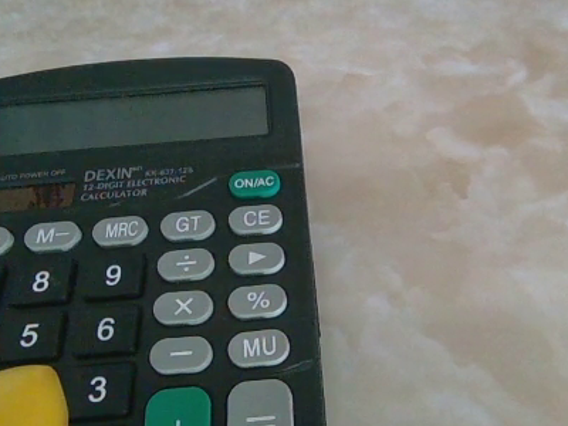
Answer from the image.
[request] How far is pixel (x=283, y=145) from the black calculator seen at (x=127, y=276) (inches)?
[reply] 2.6 inches
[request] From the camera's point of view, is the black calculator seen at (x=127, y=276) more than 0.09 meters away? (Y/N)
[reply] Y
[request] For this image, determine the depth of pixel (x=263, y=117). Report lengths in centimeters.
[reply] 20.0 centimeters
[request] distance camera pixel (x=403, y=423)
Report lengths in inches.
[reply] 6.2 inches
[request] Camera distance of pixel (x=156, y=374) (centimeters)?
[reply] 15.7 centimeters
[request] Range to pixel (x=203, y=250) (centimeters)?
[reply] 17.5 centimeters
